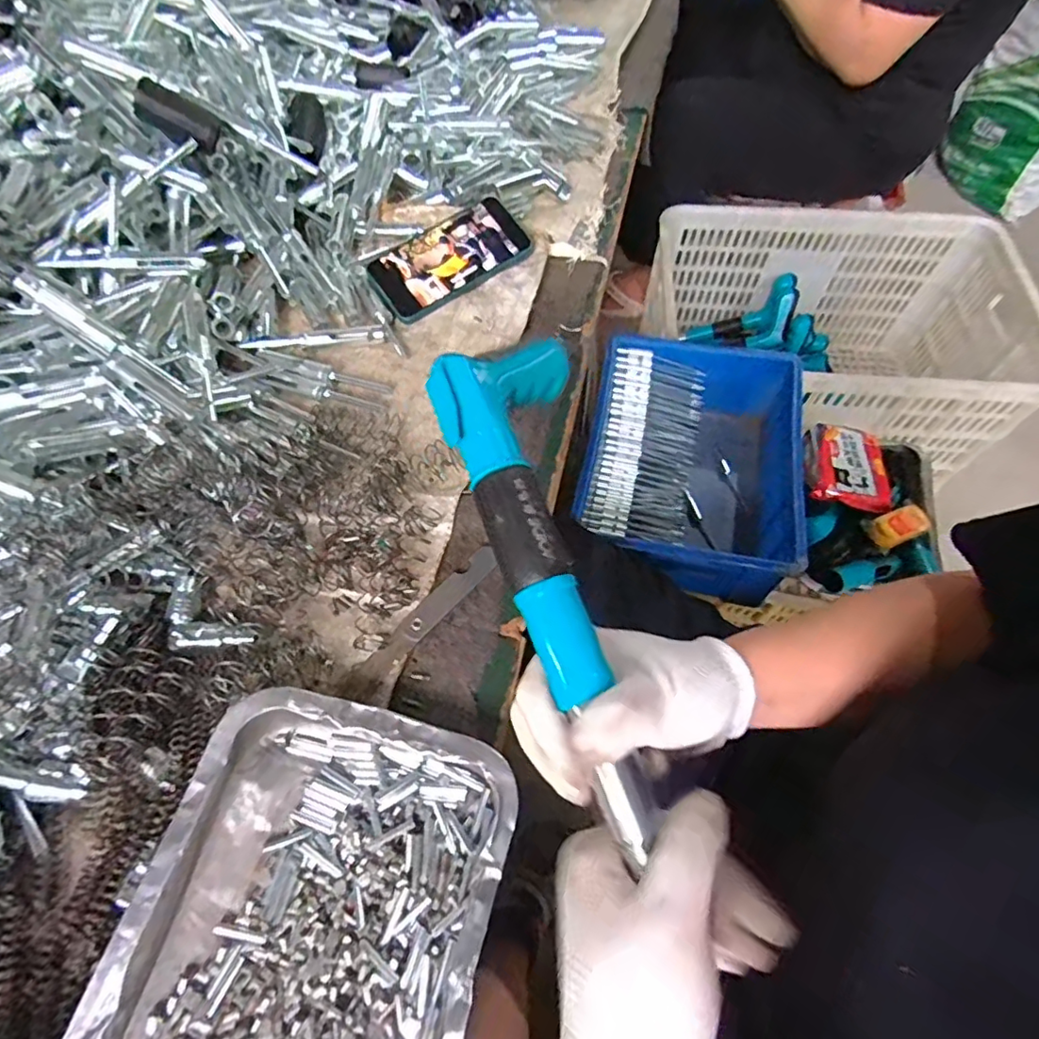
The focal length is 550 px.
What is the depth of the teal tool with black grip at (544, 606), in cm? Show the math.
Edges: (523, 348), (639, 877)
Physical size across the line of sight ≈ 28.1 cm
Apparent size = sqrt((639 - 523)^2 + (877 - 348)^2) = 542 px
Distance from the camera = focal length * physical size / apparent size = 550 * 28.1 / 542 = 28.5 cm
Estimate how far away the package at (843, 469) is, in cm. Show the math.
Edges: (849, 427), (849, 508)
Physical size across the line of sight ≈ 10.8 cm
Apparent size = 508 - 427 = 81 px
Distance from the camera = focal length * physical size / apparent size = 550 * 10.8 / 81 = 73.3 cm
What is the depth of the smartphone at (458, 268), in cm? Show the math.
Edges: (380, 299), (516, 222)
Physical size across the line of sight ≈ 15.7 cm
Apparent size = sqrt((516 - 380)^2 + (299 - 222)^2) = 156 px
Distance from the camera = focal length * physical size / apparent size = 550 * 15.7 / 156 = 55.4 cm
